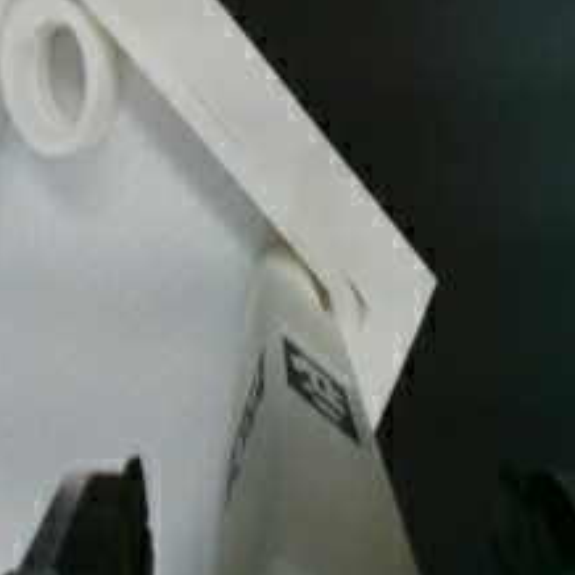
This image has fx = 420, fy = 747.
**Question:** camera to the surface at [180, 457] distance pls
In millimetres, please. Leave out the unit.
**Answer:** 201

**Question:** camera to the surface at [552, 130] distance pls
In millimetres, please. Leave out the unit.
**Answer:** 195

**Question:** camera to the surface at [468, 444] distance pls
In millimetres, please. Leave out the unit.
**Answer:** 215

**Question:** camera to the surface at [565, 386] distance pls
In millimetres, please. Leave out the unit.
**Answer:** 215

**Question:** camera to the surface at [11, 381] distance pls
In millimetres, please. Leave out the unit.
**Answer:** 190

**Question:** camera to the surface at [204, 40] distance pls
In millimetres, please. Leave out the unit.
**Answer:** 154

